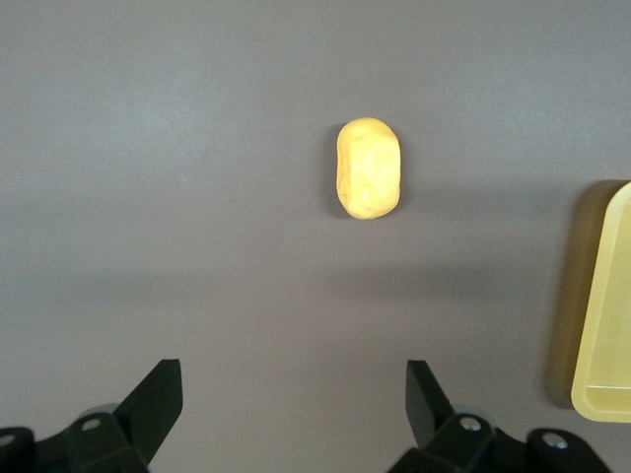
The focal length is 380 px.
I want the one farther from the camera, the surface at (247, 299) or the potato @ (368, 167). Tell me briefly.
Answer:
Probably the surface at (247, 299).
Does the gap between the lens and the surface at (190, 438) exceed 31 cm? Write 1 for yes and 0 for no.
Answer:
1
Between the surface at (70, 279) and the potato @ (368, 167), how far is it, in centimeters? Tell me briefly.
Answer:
Just about 34.3 cm.
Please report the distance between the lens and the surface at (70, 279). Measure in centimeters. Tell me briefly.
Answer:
Looks like 41.6 cm.
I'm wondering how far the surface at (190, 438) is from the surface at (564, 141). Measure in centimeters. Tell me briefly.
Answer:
Best guess: 51.9 cm.
